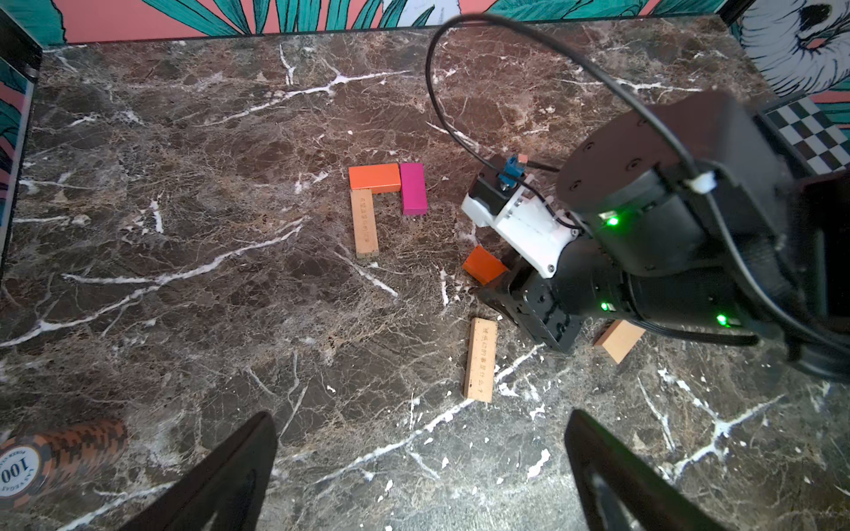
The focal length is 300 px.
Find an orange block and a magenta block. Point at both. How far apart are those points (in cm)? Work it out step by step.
Orange block: pixel (374, 178), depth ≈ 35.4 cm
Magenta block: pixel (412, 188), depth ≈ 35.7 cm
Offset across the image ≈ 4.6 cm
Depth offset = 35.7 - 35.4 = 0.3 cm
Distance = sqrt(offset across the image^2 + depth offset^2) = sqrt(4.6^2 + 0.3^2) = 4.6 cm
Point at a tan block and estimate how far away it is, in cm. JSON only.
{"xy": [364, 222], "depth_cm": 33.4}
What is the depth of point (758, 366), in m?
0.356
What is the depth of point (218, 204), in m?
0.335
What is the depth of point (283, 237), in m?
0.332
